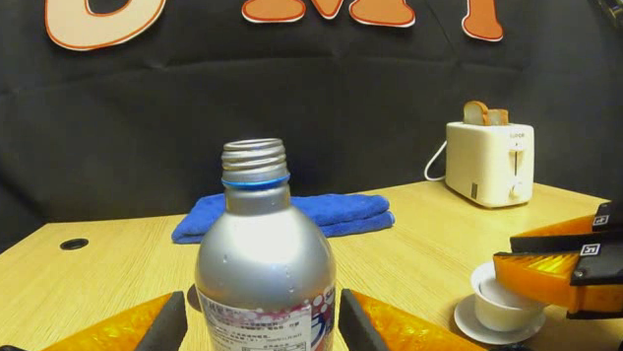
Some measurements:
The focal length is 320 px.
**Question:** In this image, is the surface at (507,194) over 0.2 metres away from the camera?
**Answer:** Yes.

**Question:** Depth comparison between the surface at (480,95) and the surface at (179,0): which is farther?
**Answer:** surface at (480,95)

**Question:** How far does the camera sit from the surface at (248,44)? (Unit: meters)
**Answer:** 0.522

